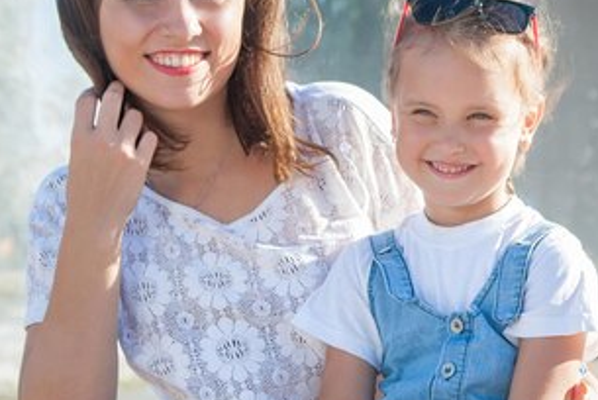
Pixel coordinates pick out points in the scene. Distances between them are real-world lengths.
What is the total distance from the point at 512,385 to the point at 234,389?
0.36 metres

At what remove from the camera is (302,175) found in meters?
2.08

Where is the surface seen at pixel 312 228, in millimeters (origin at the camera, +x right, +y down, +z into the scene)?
(17, 36, 2054)

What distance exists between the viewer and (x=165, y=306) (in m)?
2.01

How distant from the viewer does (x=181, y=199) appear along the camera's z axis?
2076 millimetres

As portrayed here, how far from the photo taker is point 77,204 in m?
1.88

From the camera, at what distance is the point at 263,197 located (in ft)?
6.77

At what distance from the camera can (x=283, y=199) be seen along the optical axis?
2.05 meters

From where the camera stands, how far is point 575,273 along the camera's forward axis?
180cm

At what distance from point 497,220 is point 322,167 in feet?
1.04

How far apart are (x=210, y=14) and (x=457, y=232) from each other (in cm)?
40

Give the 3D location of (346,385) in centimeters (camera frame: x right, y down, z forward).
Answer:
(5, 21, 188)

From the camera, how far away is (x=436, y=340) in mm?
1826

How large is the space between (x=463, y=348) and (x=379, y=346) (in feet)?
0.41

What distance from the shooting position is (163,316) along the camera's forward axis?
2.01 meters

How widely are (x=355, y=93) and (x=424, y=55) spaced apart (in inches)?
13.3

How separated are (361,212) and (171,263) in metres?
0.26

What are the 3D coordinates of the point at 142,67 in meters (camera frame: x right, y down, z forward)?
(-0.19, -0.16, 1.95)
